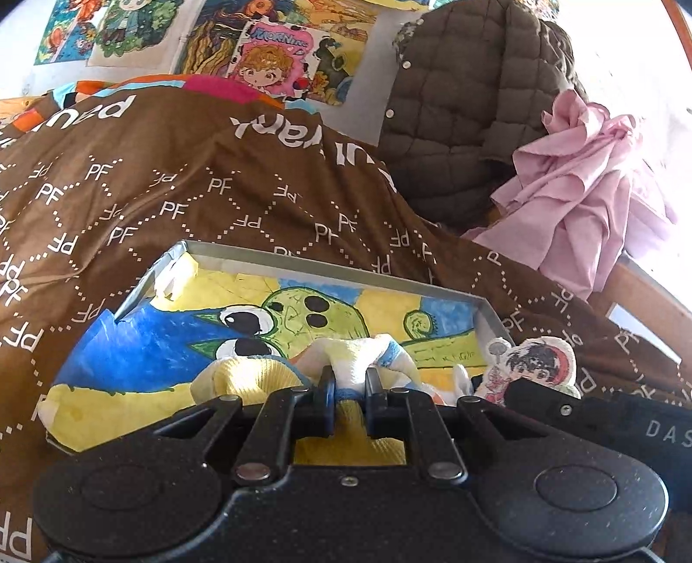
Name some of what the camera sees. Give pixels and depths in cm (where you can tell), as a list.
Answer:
- cartoon character (533,362)
- quilted brown jacket (468,108): 58.6 cm
- crumpled pink cloth (585,182): 34.4 cm
- shallow grey box (346,271): 34.9 cm

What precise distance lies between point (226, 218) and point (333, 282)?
6.20 inches

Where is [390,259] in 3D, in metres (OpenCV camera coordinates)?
(0.058, -0.029, 0.420)

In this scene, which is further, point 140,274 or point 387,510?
point 140,274

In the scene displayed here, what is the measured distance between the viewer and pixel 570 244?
363 mm

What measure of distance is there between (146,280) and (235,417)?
22.5 cm

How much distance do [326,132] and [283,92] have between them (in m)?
0.463

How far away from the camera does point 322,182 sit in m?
0.451

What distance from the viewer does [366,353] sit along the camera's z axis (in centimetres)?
14.4

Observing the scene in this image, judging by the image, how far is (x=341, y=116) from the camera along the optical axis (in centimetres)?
92.6

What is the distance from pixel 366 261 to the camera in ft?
1.370

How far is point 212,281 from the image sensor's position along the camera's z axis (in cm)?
31.6

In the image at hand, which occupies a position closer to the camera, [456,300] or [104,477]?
[104,477]

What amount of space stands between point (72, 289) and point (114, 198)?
13.3 centimetres

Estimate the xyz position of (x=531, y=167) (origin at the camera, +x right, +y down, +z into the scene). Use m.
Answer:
(0.310, -0.196, 0.460)

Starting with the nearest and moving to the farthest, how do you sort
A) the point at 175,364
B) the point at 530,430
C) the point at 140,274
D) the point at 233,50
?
the point at 530,430, the point at 175,364, the point at 140,274, the point at 233,50

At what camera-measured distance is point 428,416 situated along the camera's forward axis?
83 millimetres

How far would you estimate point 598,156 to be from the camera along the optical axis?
36.9cm
